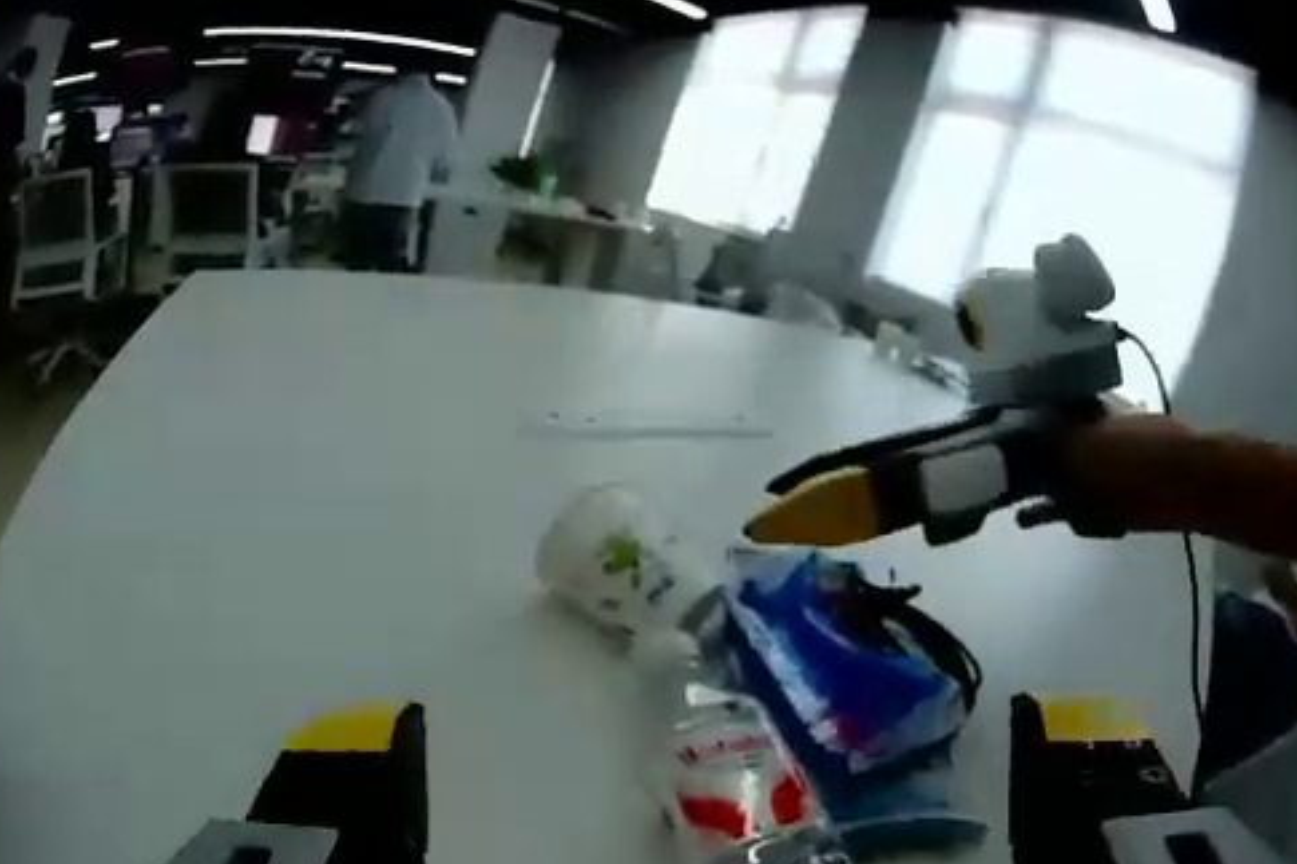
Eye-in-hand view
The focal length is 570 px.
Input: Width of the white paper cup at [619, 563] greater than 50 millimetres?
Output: yes
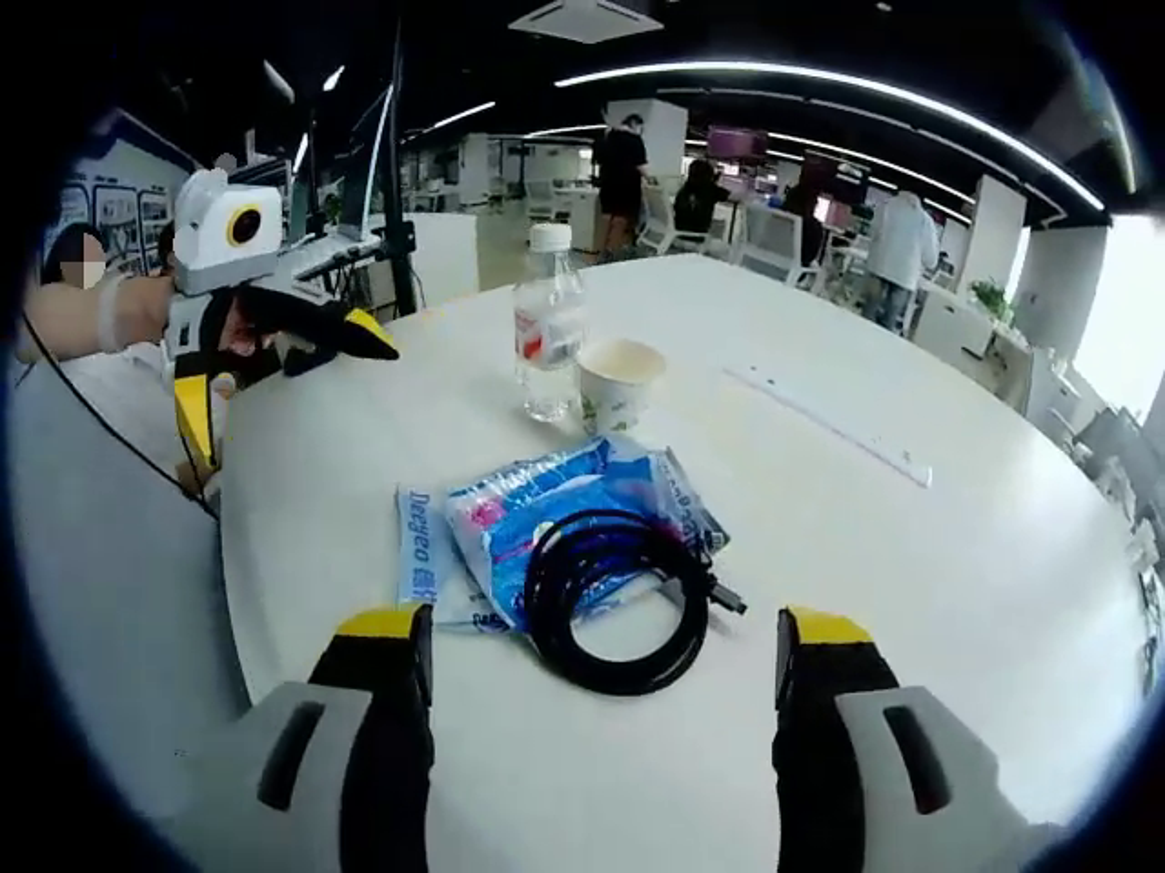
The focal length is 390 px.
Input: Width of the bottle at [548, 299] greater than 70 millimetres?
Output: no
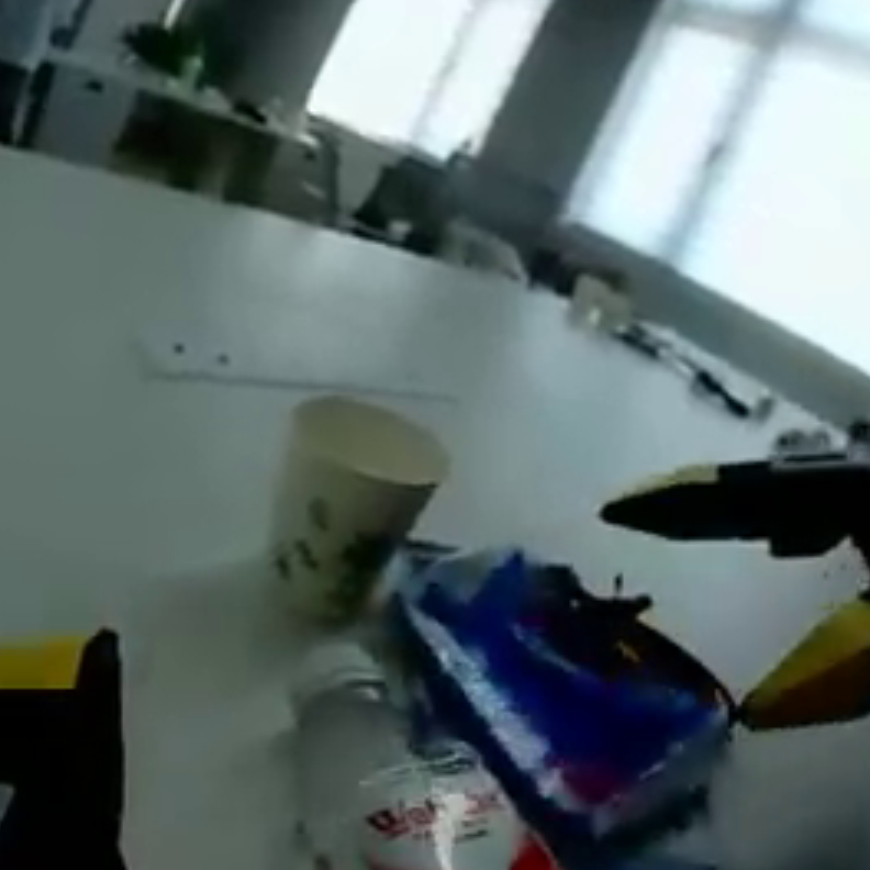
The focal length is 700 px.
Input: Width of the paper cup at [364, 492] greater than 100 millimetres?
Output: no
